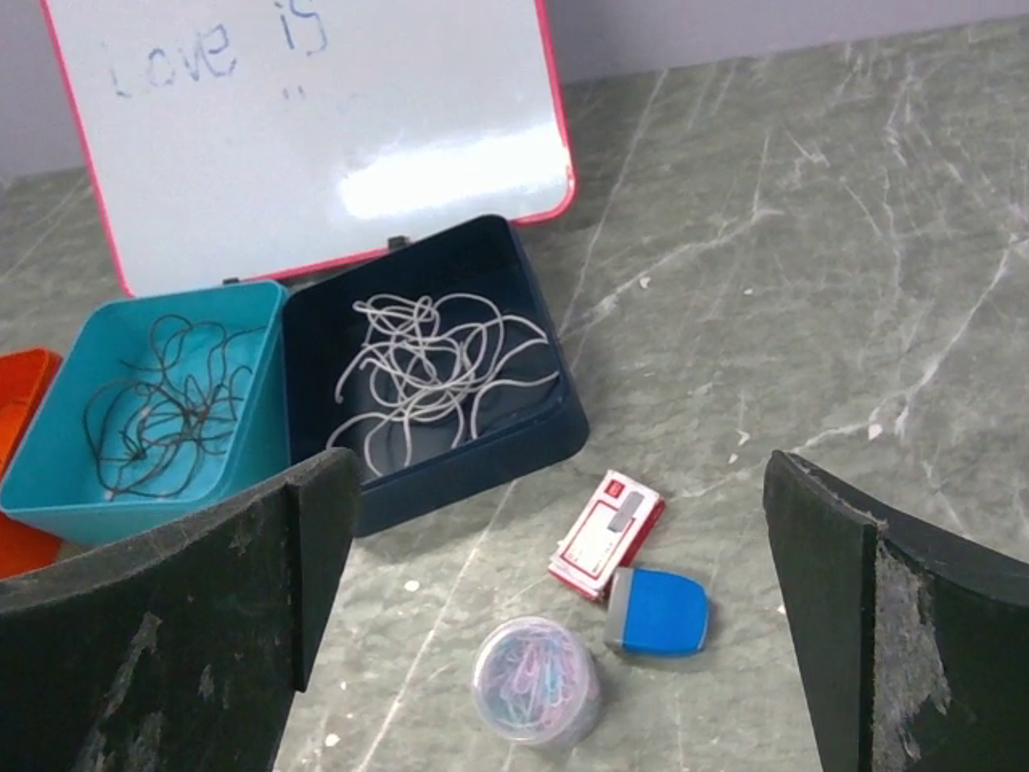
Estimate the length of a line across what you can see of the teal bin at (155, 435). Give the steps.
Actual size: about 19.8 cm
Edges: (26, 434), (285, 397)
Size in the image = sqrt((285 - 26)^2 + (434 - 397)^2) = 262 px
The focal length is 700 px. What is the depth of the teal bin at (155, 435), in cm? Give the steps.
Distance = focal length * actual size / size in the image = 700 * 19.8 / 262 = 52.9 cm
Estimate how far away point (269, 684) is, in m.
0.108
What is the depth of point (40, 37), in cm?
67.3
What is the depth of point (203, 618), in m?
0.089
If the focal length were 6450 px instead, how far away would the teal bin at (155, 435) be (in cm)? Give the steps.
Distance = focal length * actual size / size in the image = 6450 * 19.8 / 262 = 487.4 cm
